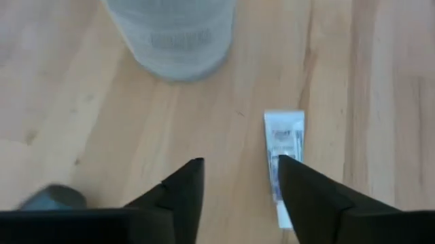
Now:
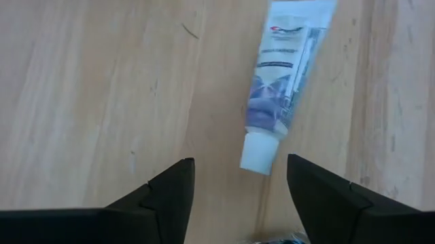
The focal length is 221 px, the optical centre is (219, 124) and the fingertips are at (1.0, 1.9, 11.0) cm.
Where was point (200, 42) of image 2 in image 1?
[246, 118]
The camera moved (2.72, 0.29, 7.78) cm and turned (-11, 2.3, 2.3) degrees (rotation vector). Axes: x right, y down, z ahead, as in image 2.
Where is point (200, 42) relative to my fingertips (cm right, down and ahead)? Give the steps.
Match in image 1: (246, 118)
Lens distortion: small
Without the rotation = (246, 118) rotated by (11, -2.3, -2.3) degrees = (236, 74)
Shift in x = 236 - 200 = 36 px
Pixels from centre = 236 - 219 = 17 px
Depth = (focal length * move right - pixels from centre * move ahead) / shift = (221 * 2.72 - 17 * 7.78) / 36 = (601.12 - 132.26) / 36 = 468.86 / 36 = 13.0 cm
Right of the camera = (x - centre x) * depth / focal length = (200 - 219) * 13.0 / 221 = -1.1 cm
Down from the camera = (y - centre y) * depth / focal length = (42 - 124) * 13.0 / 221 = -4.8 cm
Offset = (right, down, depth) - fingertips = (-1.1, -4.8, 13.0) - (1.0, 1.9, 11.0) = (-2.1, -6.7, 2.0) cm
Between the fingers? no
